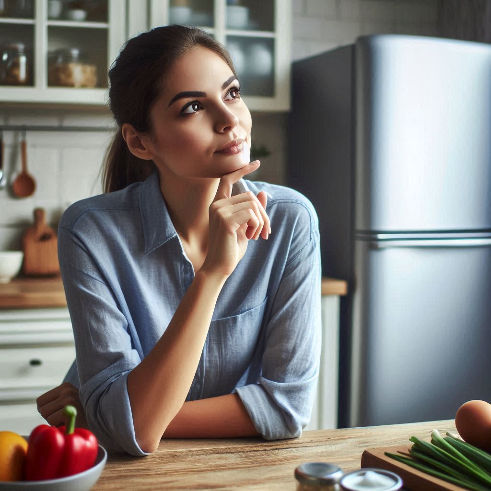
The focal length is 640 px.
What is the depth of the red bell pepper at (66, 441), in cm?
71.7
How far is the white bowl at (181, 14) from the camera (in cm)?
261.5
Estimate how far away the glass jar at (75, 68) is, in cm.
253.5
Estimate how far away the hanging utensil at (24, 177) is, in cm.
275.4
